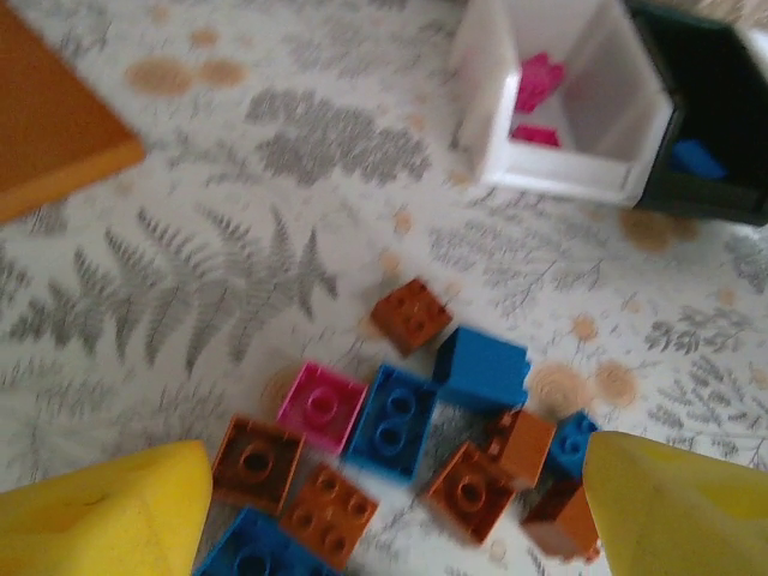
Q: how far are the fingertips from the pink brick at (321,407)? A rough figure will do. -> 126 millimeters
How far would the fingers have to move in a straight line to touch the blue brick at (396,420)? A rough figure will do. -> 128 millimeters
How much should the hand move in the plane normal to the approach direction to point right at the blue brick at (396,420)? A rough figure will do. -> 2 millimeters right; 79 millimeters down
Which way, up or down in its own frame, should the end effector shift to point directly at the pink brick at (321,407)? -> down
